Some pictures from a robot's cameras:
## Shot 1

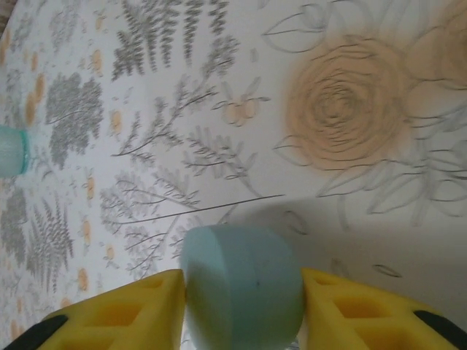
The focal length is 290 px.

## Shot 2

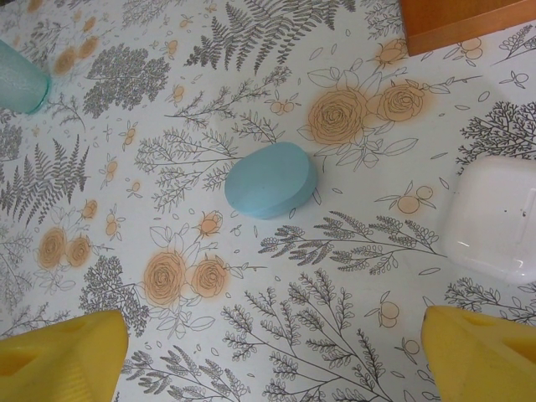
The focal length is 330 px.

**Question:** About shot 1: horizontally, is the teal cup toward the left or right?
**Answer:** left

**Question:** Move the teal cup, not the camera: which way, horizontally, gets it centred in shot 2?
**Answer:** right

